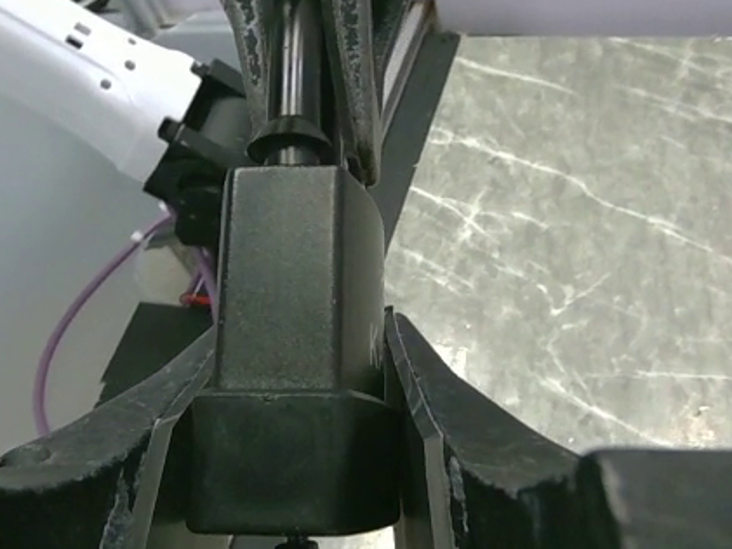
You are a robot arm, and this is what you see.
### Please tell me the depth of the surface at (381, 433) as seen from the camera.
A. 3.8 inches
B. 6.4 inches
A.

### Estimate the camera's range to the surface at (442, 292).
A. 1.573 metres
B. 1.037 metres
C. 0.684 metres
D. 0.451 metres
D.

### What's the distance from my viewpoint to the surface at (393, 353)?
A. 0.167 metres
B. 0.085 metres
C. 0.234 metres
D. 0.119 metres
D.

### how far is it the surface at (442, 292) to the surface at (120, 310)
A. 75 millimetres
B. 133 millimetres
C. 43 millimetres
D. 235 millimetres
D.

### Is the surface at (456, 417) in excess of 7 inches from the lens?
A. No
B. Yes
A.

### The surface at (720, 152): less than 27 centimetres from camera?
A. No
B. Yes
A.

